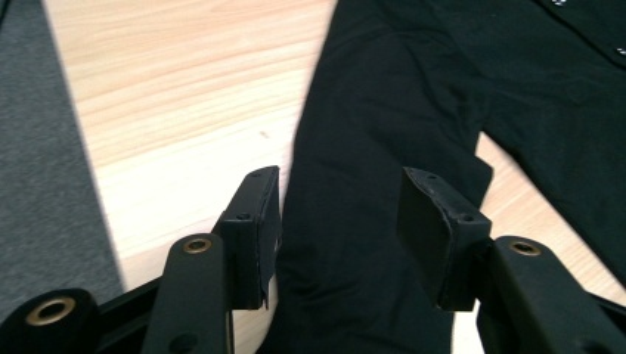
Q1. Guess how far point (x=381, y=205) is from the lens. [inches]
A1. 6.8 inches

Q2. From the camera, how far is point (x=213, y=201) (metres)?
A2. 0.168 metres

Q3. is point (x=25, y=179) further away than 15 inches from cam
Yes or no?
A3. yes

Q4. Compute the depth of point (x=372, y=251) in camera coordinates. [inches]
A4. 6.4 inches

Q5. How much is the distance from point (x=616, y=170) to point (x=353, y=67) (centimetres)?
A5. 18.3 centimetres

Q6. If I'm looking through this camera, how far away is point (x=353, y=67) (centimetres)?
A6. 21.7 centimetres

